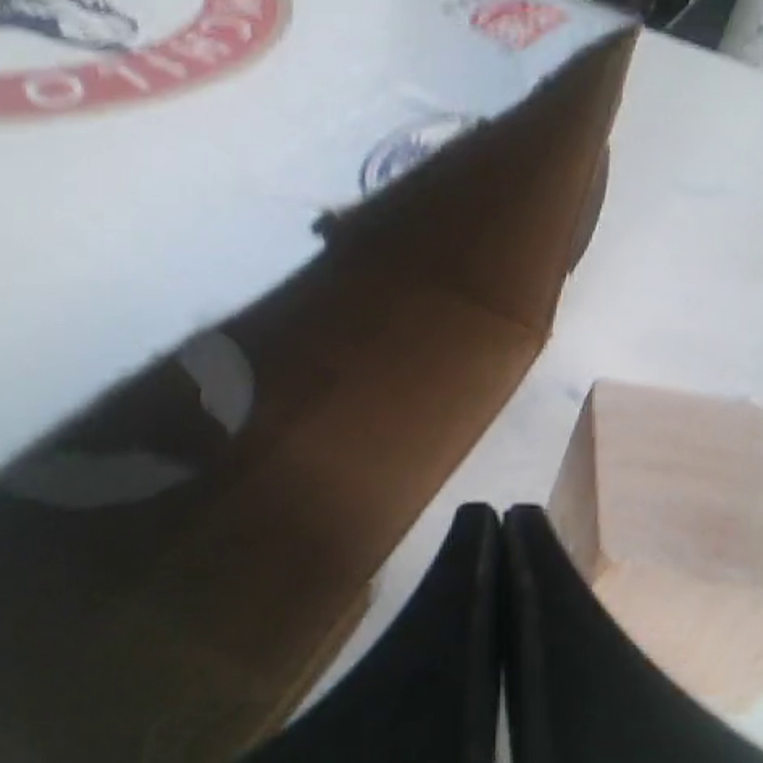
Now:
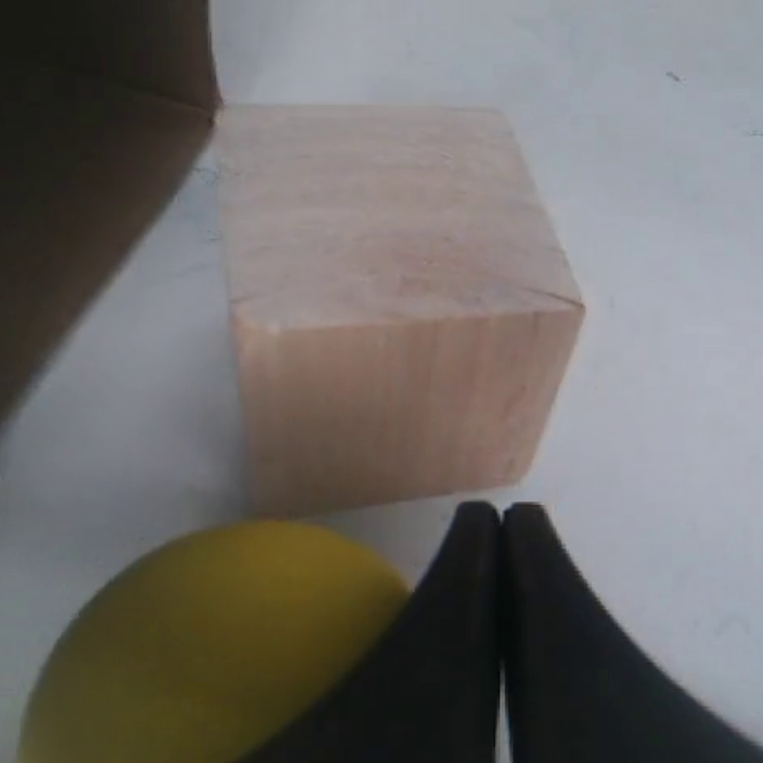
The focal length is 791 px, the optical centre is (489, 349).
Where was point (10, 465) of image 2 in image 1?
[386, 589]
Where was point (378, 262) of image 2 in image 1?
[697, 529]
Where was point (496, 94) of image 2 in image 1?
[757, 357]
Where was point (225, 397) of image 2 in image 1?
hidden
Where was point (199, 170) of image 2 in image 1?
[525, 383]
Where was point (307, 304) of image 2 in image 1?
[649, 551]
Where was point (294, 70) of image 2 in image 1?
[600, 310]
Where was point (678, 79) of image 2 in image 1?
out of view
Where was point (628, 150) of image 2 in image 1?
out of view
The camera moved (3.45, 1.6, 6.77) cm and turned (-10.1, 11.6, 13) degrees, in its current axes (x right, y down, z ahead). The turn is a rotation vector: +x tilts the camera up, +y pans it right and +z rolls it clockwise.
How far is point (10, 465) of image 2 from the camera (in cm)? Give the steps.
Same point in image 1: (386, 589)
Lens distortion: small
Corrected for the turn = (386, 589) rotated by (10.1, -11.6, -13) degrees = (267, 485)
Parallax in x = 267 - 10 = 257 px
Pixels from centre = 267 - 489 = -222 px
Depth = (focal length · move right - pixels from centre · move ahead) / parallax = (791 · 3.45 - (-222) · 6.77) / 257 = (2728.95 - (-1502.94)) / 257 = 4231.89 / 257 = 16.5 cm
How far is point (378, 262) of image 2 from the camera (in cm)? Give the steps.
Same point in image 1: (697, 529)
Lens distortion: small
Corrected for the turn = (697, 529) rotated by (10.1, -11.6, -13) degrees = (548, 353)
Parallax in x = 548 - 378 = 170 px
Pixels from centre = 548 - 489 = 59 px
Depth = (focal length · move right - pixels from centre · move ahead) / parallax = (791 · 3.45 - 59 · 6.77) / 170 = (2728.95 - 399.43) / 170 = 2329.52 / 170 = 13.7 cm
